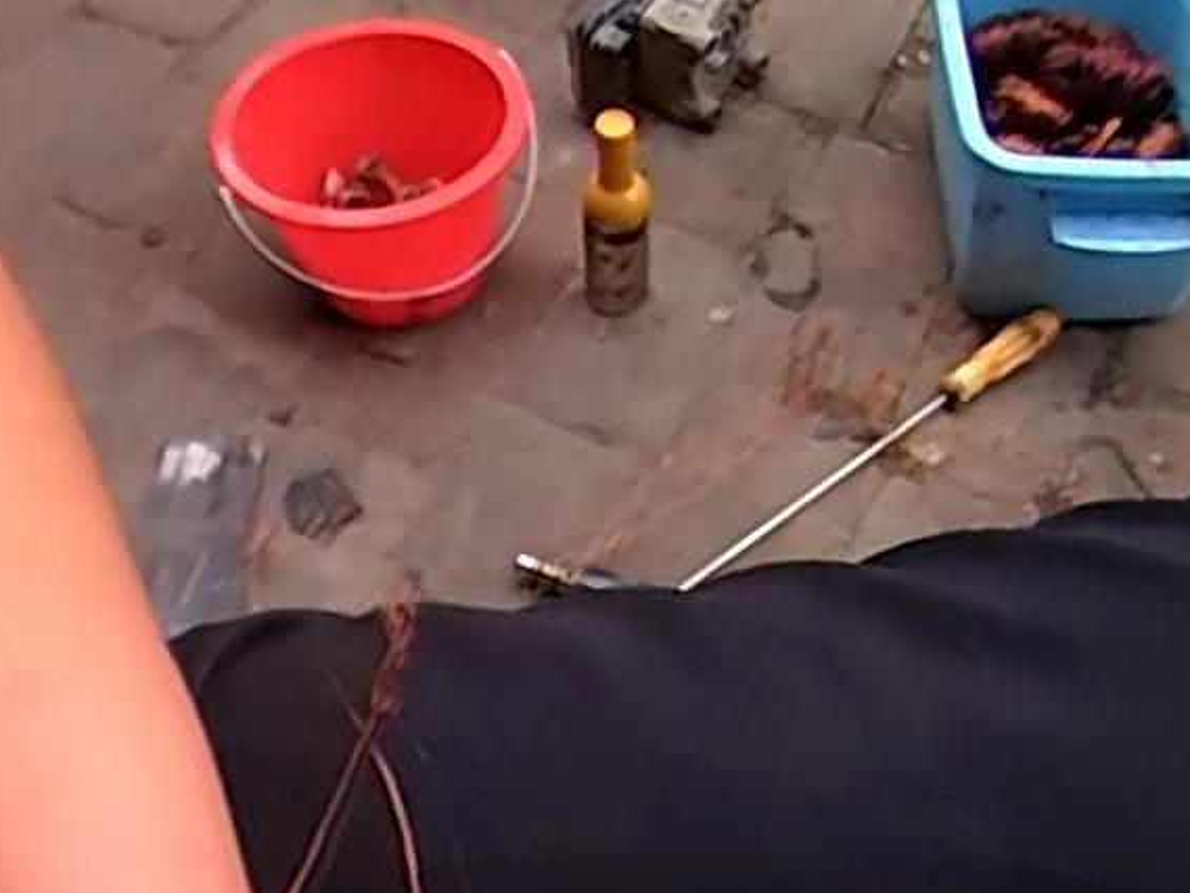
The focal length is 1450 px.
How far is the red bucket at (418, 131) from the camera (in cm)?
97.5
